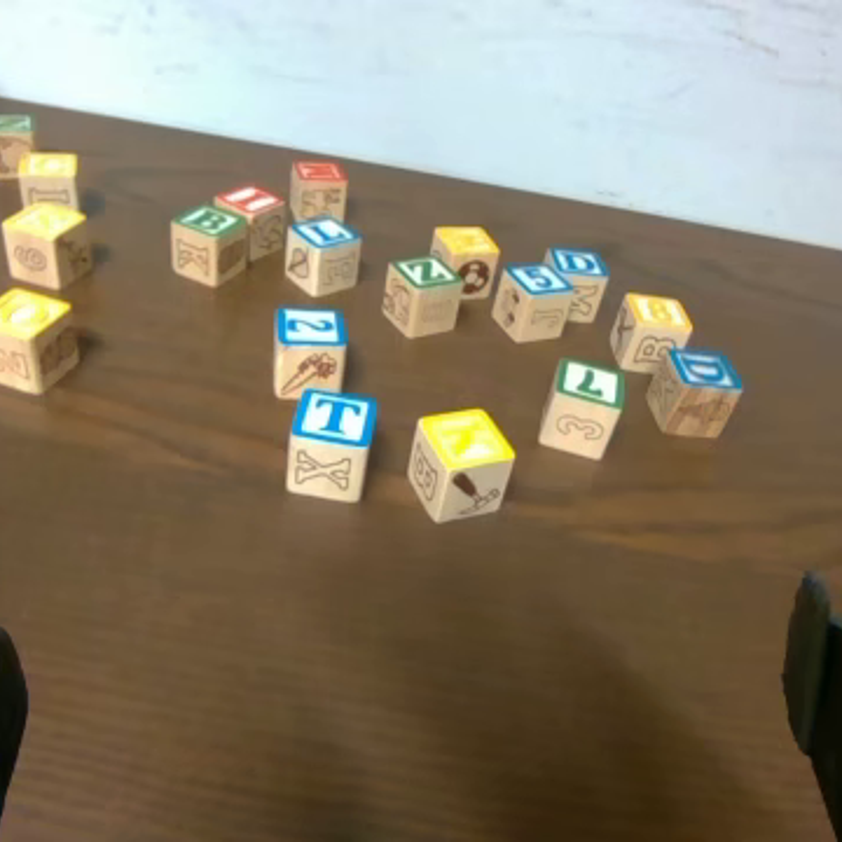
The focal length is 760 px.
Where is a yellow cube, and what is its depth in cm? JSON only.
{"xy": [459, 454], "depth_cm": 28.4}
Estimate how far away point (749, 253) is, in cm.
53.5
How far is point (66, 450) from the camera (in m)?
0.299
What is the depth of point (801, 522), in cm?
32.4
